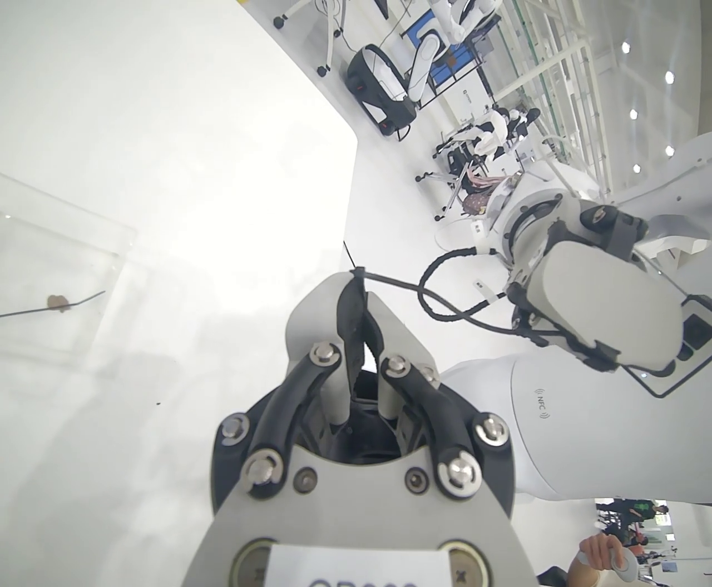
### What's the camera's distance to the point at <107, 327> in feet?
roughly 0.6 feet

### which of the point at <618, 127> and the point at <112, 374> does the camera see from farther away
the point at <618, 127>

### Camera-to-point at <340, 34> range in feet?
roughly 8.0 feet

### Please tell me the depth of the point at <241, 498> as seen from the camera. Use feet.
roughly 0.2 feet

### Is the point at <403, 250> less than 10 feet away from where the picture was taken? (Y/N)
Y

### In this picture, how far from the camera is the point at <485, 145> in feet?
roughly 10.9 feet

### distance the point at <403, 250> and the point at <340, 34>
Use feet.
roughly 7.4 feet

